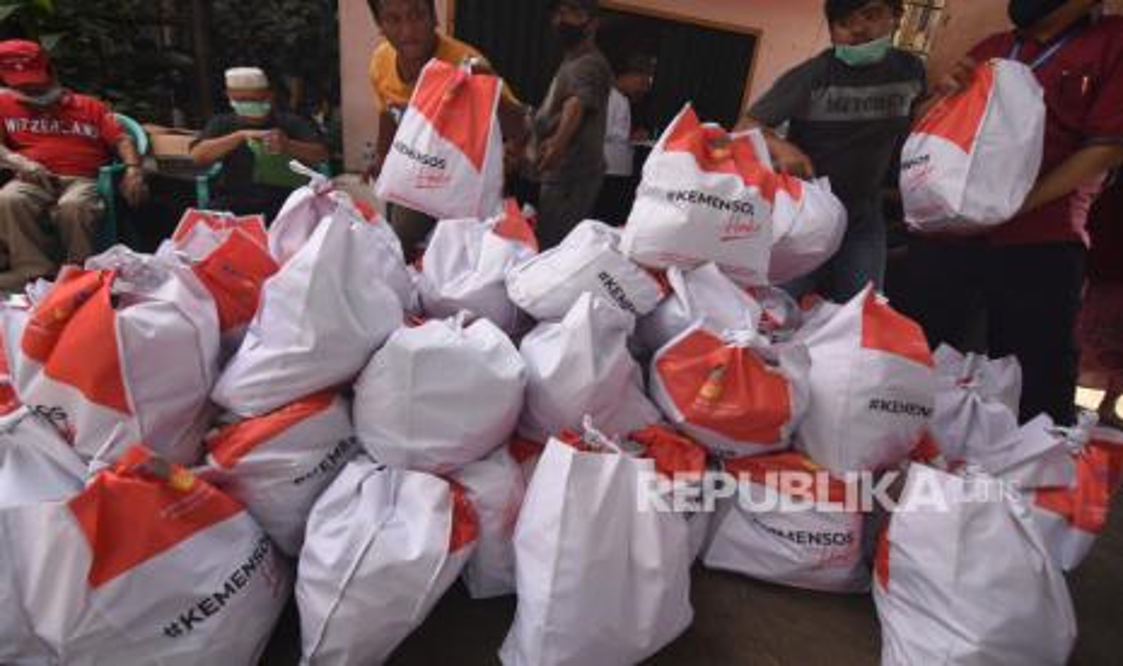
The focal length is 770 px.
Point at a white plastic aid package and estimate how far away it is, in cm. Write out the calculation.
Position in the image: (315, 317)
Edges: (245, 416), (377, 230)
Apparent span = √((377 - 245)² + (416 - 230)²) = 228 px
True span ≈ 38.7 cm
Distance = focal length × true span / apparent span = 770 × 38.7 / 228 = 130.7 cm
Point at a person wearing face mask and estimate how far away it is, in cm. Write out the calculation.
Position in the image: (624, 138)
Edges: (612, 223), (636, 54)
Apparent span = √((636 - 612)² + (223 - 54)²) = 171 px
True span ≈ 78.9 cm
Distance = focal length × true span / apparent span = 770 × 78.9 / 171 = 355.3 cm
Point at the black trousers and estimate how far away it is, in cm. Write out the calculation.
Position in the image: (1005, 310)
Edges: (911, 242), (1078, 365)
Apparent span = √((1078 - 911)² + (365 - 242)²) = 207 px
True span ≈ 47.4 cm
Distance = focal length × true span / apparent span = 770 × 47.4 / 207 = 176.3 cm
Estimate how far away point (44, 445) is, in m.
1.227
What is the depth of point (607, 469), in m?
1.283
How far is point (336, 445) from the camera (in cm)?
136.2
